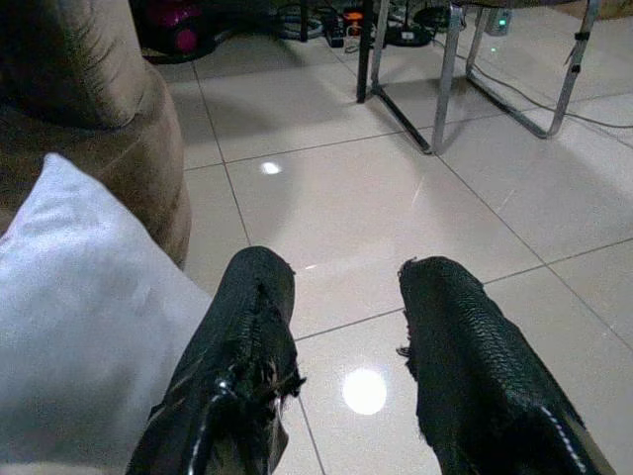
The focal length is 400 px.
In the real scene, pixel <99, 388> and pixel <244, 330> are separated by 34 cm, point to point.
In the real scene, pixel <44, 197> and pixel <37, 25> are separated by 19 cm, point to point.
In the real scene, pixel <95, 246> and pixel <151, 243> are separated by 9 cm, point to point.
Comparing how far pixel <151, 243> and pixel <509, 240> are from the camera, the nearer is pixel <151, 243>.
